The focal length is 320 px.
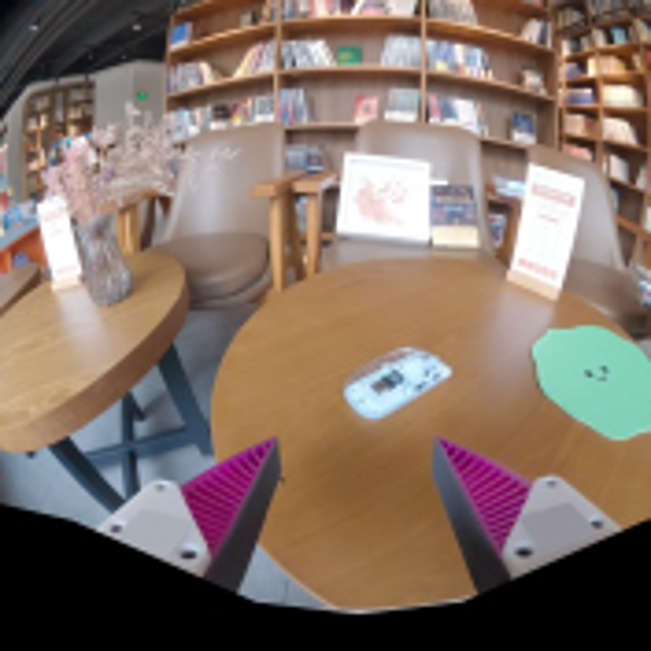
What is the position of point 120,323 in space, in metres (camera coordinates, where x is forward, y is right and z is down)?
(0.427, -0.320, -0.002)

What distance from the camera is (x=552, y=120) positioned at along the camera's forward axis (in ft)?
4.367

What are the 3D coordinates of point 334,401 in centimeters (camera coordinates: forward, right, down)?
(30.5, 0.8, 7.2)

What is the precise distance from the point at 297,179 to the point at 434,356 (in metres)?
0.696

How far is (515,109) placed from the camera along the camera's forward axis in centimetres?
154.6

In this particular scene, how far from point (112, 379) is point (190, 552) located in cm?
36.3

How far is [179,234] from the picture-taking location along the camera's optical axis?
1.142m

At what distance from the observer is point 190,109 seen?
1.852 m

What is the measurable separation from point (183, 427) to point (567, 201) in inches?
38.25

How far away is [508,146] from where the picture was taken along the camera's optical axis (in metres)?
1.713

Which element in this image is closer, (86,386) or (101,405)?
(86,386)

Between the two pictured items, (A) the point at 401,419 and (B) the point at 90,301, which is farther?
(B) the point at 90,301

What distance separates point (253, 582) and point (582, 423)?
2.345ft

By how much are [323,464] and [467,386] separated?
17.0 cm

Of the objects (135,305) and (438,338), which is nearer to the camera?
(438,338)

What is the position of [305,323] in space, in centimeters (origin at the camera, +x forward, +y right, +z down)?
(41.7, -2.6, -0.2)

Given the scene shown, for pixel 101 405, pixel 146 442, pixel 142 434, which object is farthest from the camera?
pixel 142 434

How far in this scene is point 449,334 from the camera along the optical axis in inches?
15.26

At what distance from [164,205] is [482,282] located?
1.409 metres

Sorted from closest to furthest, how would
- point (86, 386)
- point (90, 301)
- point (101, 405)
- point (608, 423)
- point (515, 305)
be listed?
point (608, 423) < point (86, 386) < point (101, 405) < point (515, 305) < point (90, 301)

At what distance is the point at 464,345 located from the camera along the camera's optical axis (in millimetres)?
366

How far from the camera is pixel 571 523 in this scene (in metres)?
0.060

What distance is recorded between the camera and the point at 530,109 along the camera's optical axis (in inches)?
59.38
